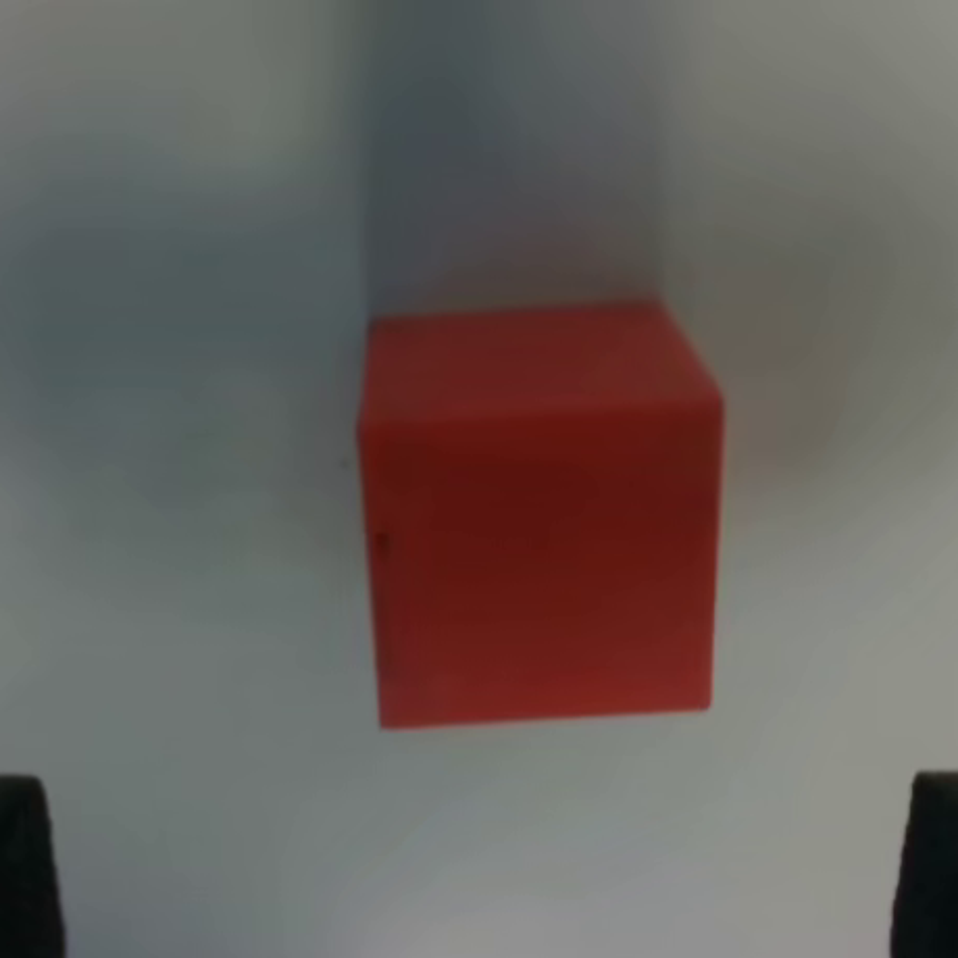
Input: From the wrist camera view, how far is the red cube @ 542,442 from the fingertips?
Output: 4.2 cm
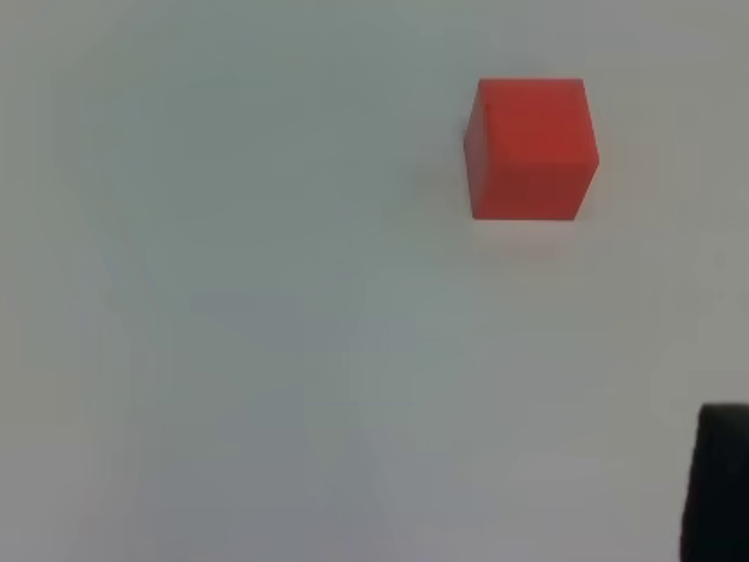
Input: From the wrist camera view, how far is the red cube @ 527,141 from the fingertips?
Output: 27.8 cm
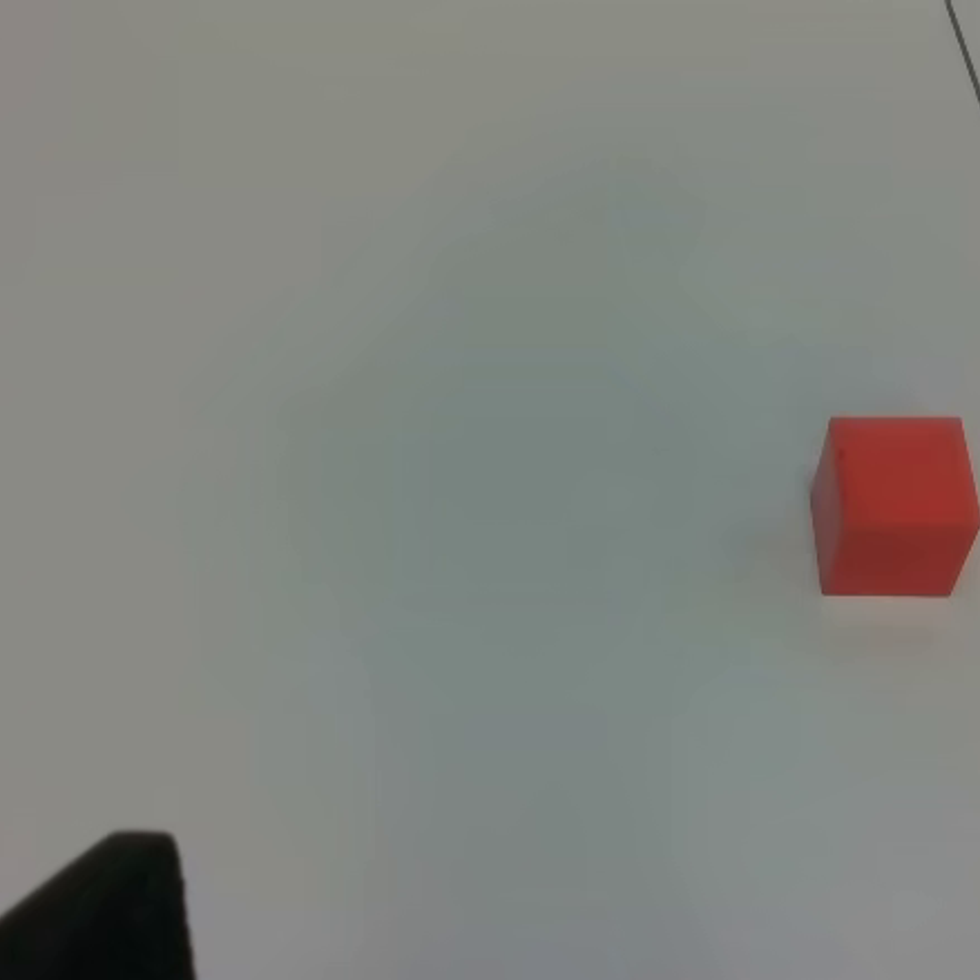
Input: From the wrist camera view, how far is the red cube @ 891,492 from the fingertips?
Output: 28.0 cm
